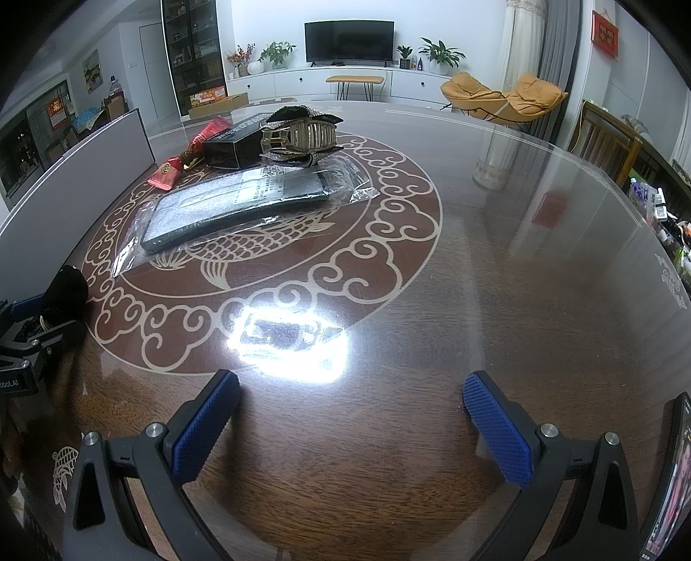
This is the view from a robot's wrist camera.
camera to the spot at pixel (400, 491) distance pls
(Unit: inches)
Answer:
Looks like 3.4 in.
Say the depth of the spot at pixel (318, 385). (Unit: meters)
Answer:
I'd say 0.116 m.
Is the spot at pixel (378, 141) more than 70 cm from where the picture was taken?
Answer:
no
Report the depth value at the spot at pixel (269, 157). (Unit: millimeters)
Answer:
190 mm or so.
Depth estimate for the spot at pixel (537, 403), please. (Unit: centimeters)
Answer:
That's 10.4 cm.
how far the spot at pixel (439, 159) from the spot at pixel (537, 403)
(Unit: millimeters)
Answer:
Looks like 252 mm.
